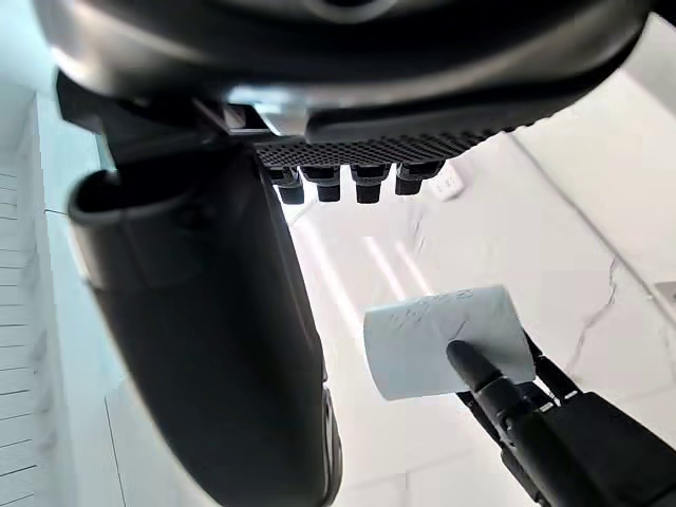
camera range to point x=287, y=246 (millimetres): 68
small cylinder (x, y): x=444, y=339
